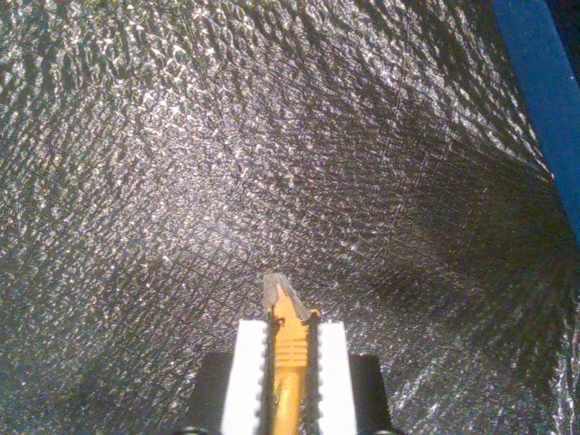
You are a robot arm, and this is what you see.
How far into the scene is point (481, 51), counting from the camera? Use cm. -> 38.2 centimeters
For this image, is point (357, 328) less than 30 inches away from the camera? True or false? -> true
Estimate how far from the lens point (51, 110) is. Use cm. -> 33.0 centimeters
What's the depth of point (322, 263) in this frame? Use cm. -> 33.3 centimeters
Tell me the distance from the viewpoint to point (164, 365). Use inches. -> 12.0 inches
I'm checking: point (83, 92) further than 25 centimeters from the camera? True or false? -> true
